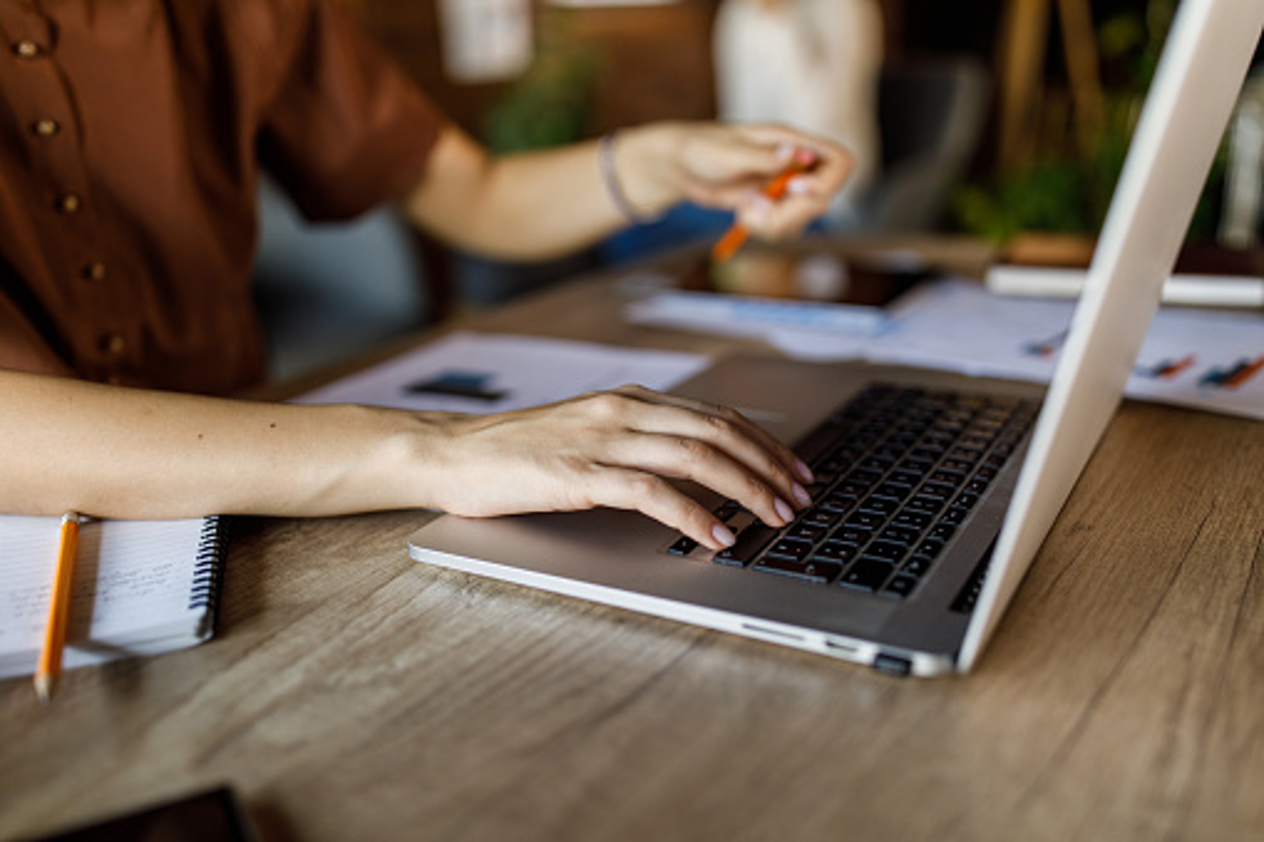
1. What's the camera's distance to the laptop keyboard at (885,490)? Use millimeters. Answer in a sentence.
The laptop keyboard at (885,490) is at a depth of 781 millimeters.
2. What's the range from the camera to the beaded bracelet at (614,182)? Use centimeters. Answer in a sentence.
Seen from the camera, the beaded bracelet at (614,182) lies at a depth of 122.6 centimeters.
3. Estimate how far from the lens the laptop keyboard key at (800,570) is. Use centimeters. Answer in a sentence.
The estimated depth of the laptop keyboard key at (800,570) from the camera is 70.2 centimeters.
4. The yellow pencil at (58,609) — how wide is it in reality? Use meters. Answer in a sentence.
Width-wise, the yellow pencil at (58,609) comes in at 0.008 meters.
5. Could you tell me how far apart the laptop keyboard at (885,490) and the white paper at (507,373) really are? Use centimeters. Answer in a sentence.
The vector from the laptop keyboard at (885,490) to the white paper at (507,373) has a length of 33.7 centimeters.
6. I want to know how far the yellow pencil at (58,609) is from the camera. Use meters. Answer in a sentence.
From the viewpoint of this photo, the yellow pencil at (58,609) is 0.690 meters away.
